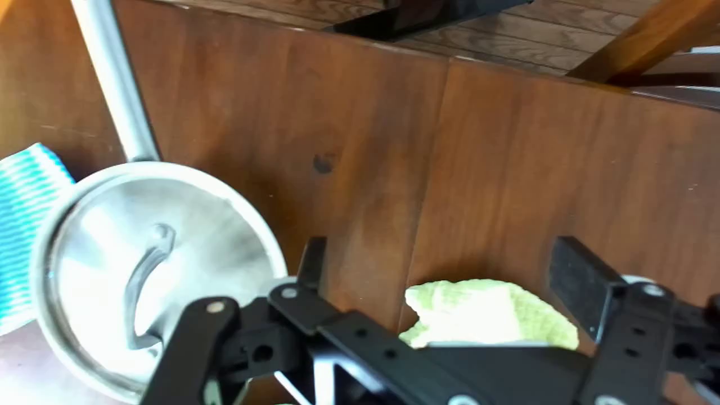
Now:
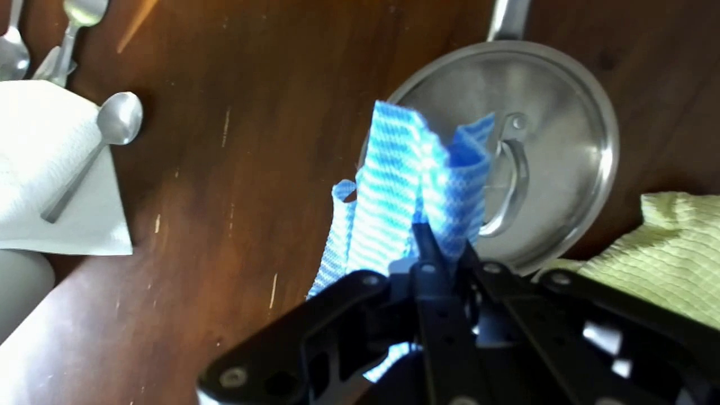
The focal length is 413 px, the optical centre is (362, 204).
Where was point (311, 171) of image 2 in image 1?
hidden
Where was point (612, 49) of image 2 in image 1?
[323, 153]
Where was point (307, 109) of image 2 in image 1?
hidden
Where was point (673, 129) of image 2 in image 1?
[417, 218]
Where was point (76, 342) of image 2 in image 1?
out of view
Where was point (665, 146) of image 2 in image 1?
[416, 236]
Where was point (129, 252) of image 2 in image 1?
out of view
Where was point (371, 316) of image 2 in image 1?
on the gripper
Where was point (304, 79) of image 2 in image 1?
hidden
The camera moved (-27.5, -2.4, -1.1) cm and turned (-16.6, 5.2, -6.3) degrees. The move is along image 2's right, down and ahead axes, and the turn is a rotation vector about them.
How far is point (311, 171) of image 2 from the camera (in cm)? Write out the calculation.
In image 1: hidden, so can't triangulate
Estimated depth ≈ 38.6 cm
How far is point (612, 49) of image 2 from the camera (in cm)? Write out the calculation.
In image 1: (323, 153)
Lens distortion: small
Corrected for the turn = (323, 153) rotated by (16.6, -5.2, 6.3) degrees = (293, 15)
Shift in x = 293 - 612 = -319 px
Pixels from centre = 293 - 362 = -69 px
Depth = (focal length · move right - pixels from centre · move ahead) / shift = (413 · (-27.5) - (-69) · (-1.1)) / (-319) = (-11357.5 - 75.9) / (-319) = -11433.4 / (-319) = 35.8 cm
